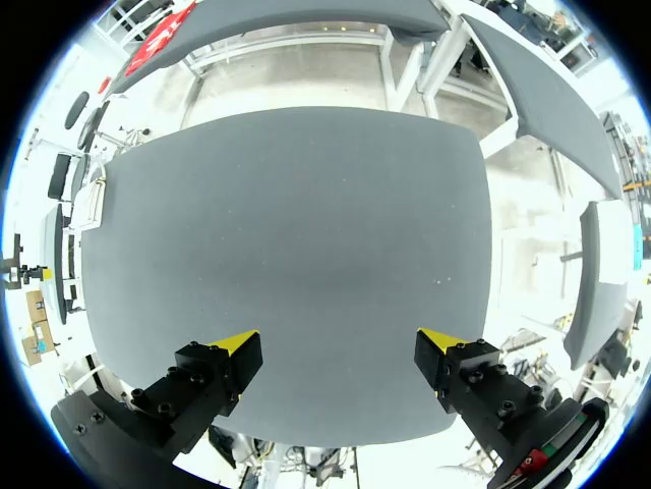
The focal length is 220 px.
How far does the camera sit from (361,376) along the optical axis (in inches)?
13.00

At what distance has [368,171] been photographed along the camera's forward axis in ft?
1.086

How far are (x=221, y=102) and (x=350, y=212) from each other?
1.550 m

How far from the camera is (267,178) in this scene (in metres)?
0.330

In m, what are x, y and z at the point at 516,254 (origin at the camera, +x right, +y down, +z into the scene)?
(1.121, 0.007, 1.012)

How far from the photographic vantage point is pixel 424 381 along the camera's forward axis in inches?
13.05

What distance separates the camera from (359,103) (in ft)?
3.654

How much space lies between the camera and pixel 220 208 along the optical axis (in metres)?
0.330

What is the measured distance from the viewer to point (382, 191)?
0.331m

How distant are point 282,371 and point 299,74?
1658mm

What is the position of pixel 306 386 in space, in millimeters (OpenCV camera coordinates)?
(-55, 238, 330)

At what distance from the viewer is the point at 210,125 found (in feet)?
1.082

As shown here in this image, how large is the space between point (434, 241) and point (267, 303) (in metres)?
0.292

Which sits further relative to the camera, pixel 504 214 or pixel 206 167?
pixel 504 214

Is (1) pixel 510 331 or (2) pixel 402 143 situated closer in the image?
(2) pixel 402 143

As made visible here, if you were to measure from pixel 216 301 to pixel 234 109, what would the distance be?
55.40 inches

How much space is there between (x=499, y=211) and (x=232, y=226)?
4.475ft

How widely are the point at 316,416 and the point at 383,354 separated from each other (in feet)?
0.615

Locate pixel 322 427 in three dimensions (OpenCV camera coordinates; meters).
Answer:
(-0.029, 0.350, 0.330)

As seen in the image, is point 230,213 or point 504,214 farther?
point 504,214

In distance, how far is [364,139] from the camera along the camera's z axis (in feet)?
1.087
